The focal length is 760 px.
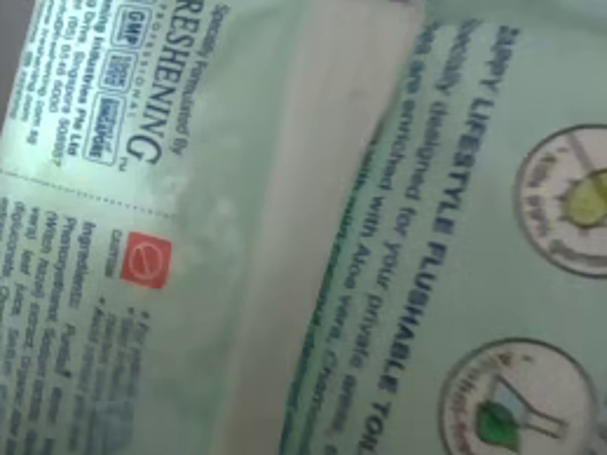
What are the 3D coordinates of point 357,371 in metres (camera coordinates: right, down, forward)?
(0.005, 0.014, 0.075)

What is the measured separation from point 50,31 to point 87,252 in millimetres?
25

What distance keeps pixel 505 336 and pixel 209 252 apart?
0.030 meters

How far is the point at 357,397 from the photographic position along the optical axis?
0.075 meters

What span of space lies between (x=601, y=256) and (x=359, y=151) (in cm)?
2.5

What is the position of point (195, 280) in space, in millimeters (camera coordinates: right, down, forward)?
(-11, 5, 78)

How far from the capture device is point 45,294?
0.082 metres

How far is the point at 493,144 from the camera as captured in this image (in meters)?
0.074

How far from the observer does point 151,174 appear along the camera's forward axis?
79mm

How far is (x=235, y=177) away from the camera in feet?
0.254

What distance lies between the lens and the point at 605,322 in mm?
72

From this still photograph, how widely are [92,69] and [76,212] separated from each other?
15 millimetres

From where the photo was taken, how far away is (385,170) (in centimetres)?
7.5

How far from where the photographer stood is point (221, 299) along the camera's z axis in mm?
77

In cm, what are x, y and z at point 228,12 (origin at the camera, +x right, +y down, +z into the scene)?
(-0.8, -2.2, 7.9)

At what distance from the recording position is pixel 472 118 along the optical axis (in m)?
0.074

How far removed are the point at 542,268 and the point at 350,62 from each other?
27 mm
